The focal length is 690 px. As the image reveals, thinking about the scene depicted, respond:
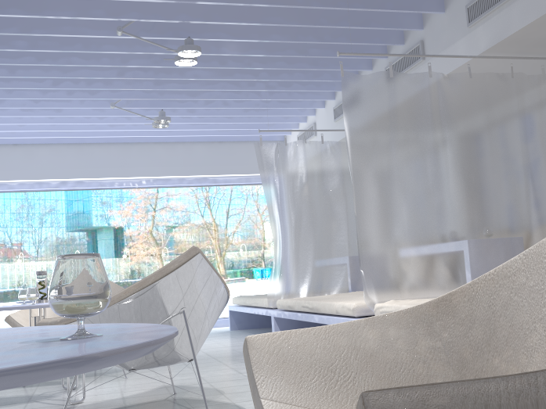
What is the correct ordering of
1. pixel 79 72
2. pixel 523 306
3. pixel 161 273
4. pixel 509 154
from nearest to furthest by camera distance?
pixel 523 306 < pixel 161 273 < pixel 509 154 < pixel 79 72

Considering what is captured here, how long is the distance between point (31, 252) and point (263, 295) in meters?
4.18

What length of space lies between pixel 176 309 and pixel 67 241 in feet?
25.1

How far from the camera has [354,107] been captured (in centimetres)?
434

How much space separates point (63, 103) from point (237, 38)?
251cm

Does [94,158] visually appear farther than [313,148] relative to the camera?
Yes

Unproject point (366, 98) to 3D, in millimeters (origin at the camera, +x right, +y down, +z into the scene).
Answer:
(588, -667, 4367)

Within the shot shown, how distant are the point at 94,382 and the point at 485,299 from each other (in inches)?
141

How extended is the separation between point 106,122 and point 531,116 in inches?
191

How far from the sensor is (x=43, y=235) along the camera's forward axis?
10.3 metres

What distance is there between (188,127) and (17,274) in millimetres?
3706

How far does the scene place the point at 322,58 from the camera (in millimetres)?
6336

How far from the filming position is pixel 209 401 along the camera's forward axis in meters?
3.46

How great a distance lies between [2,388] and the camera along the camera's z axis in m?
0.52

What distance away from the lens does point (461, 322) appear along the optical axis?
144cm

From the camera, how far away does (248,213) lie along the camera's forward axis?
11.1m

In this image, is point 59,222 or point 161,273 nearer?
point 161,273

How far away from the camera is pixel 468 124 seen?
4.52 metres

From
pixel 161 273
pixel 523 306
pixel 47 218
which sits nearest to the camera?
pixel 523 306

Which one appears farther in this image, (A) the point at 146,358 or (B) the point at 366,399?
(A) the point at 146,358

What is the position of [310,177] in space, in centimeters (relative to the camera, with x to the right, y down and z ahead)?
(35, -26, 652)

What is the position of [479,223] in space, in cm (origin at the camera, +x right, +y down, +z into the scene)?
(134, 12, 447)

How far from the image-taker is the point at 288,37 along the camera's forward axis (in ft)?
18.1
